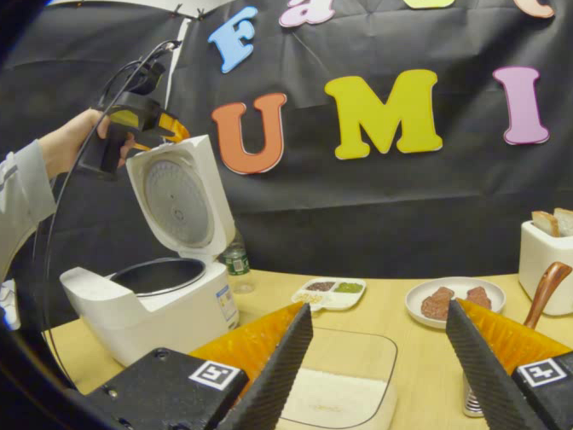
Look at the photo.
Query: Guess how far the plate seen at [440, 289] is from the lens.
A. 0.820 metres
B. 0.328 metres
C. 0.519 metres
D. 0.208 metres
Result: C
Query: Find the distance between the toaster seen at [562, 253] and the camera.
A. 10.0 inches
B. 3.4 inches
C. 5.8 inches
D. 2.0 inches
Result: A
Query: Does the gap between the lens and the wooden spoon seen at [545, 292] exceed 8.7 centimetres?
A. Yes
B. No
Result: A
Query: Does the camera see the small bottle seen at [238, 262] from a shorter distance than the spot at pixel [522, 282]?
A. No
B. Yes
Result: A
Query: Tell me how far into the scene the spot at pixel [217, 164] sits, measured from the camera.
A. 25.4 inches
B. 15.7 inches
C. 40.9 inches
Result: C
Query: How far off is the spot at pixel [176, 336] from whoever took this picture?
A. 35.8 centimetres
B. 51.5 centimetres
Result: A
